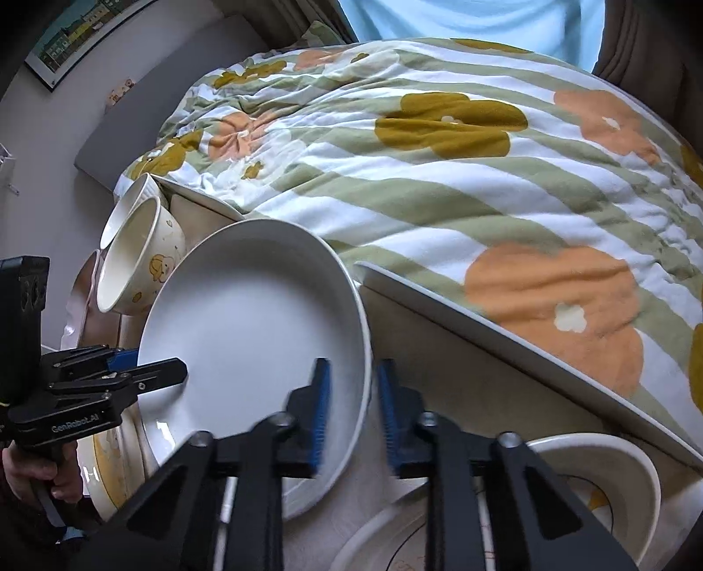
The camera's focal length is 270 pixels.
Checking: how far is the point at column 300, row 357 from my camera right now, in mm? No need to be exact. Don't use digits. One hundred thirty-five millimetres
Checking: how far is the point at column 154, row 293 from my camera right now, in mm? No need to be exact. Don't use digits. One hundred seventy-seven millimetres
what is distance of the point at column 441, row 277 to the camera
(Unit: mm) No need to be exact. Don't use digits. Three hundred twenty millimetres
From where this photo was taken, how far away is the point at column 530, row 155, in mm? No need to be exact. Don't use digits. Three hundred twenty millimetres
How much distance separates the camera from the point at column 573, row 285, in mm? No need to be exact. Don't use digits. Two hundred fifty-four millimetres
